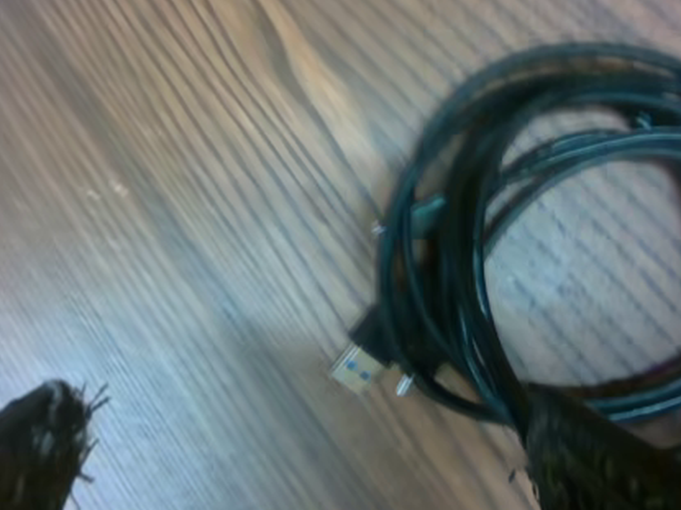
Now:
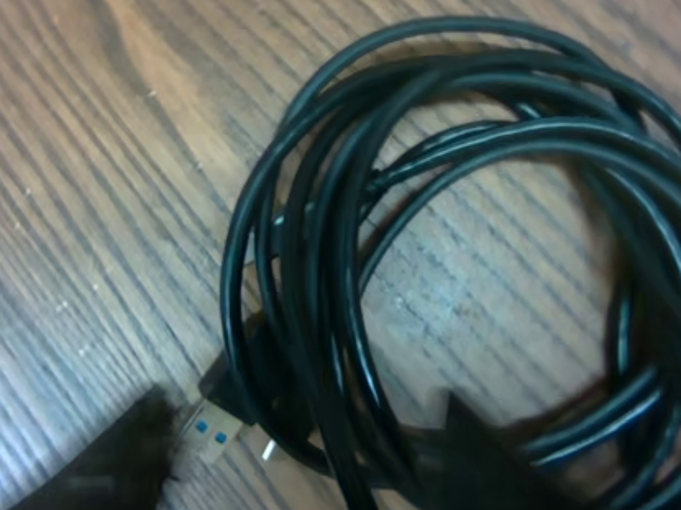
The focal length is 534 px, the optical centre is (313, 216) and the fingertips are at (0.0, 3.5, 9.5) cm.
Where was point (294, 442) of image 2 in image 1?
[426, 377]
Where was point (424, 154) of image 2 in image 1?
[538, 161]
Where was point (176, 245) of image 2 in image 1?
[329, 225]
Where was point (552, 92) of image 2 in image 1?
[658, 108]
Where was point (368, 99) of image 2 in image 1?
[494, 113]
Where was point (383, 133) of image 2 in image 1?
[506, 144]
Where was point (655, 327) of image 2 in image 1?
out of view
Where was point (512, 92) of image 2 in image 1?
[623, 105]
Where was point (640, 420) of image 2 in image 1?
out of view
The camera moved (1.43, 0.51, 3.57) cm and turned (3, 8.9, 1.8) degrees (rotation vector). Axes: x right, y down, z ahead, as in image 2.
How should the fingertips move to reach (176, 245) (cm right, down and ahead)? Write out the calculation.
Same point in image 1: (329, 225)
Lens distortion: small
Corrected for the turn = (329, 225) rotated by (-3, -8.9, -1.8) degrees = (246, 254)
Shift in x = 246 - 176 = 70 px
Pixels from centre = 246 - 313 = -67 px
Depth = (focal length * move right - pixels from centre * move ahead) / shift = (534 * 1.43 - (-67) * 3.57) / 70 = (763.62 - (-239.19)) / 70 = 1002.81 / 70 = 14.3 cm
Right of the camera = (x - centre x) * depth / focal length = (176 - 313) * 14.3 / 534 = -3.7 cm
Down from the camera = (y - centre y) * depth / focal length = (245 - 216) * 14.3 / 534 = 0.8 cm
From the fingertips = (right, down, depth) - fingertips = (-3.7, 0.8, 14.3) - (0.0, 3.5, 9.5) = (-3.7, -2.7, 4.8) cm
Between the fingers? no
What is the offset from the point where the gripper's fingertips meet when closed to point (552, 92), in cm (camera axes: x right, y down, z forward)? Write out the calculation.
Same point in image 1: (658, 108)
Lens distortion: small
Corrected for the turn = (658, 108) rotated by (-3, -8.9, -1.8) degrees = (545, 136)
Shift in y = 136 - 92 = 44 px
Pixels from centre = 136 - 216 = -80 px
Depth = (focal length * move down - pixels from centre * move ahead) / shift = (534 * 0.51 - (-80) * 3.57) / 44 = (272.34 - (-285.6)) / 44 = 557.94 / 44 = 12.7 cm
Right of the camera = (x - centre x) * depth / focal length = (552 - 313) * 12.7 / 534 = 5.7 cm
Down from the camera = (y - centre y) * depth / focal length = (92 - 216) * 12.7 / 534 = -2.9 cm
From the fingertips = (right, down, depth) - fingertips = (5.7, -2.9, 12.7) - (0.0, 3.5, 9.5) = (5.7, -6.4, 3.2) cm
Between the fingers? no
